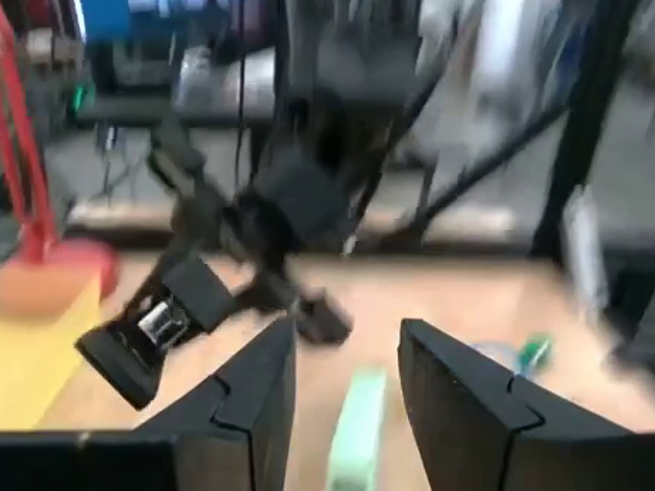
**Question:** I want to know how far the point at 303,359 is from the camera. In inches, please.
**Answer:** 18.0

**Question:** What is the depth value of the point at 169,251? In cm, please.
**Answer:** 28.0

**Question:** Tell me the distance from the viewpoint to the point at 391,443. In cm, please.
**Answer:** 37.2

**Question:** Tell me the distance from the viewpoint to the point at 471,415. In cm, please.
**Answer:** 7.2

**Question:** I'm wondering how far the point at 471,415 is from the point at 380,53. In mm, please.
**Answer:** 258

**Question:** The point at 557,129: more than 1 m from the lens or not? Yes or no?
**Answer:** No

